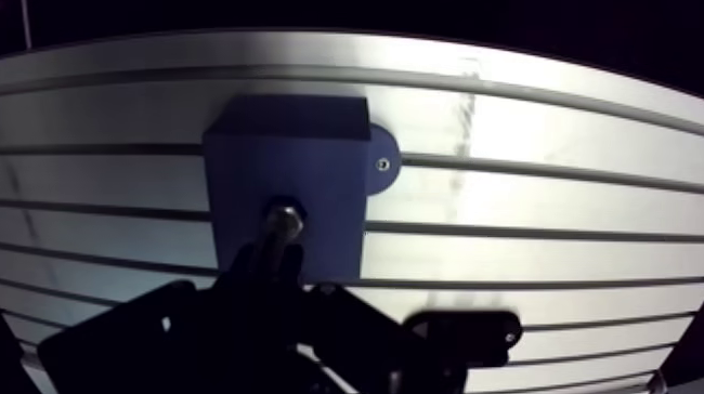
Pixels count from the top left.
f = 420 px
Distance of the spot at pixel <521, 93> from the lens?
0.234 meters
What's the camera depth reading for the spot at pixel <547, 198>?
0.264 meters
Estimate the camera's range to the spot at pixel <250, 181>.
0.182 meters
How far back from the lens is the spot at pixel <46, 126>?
0.239 meters
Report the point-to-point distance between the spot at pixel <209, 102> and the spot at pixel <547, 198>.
0.230 meters
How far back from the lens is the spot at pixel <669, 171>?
0.251 meters
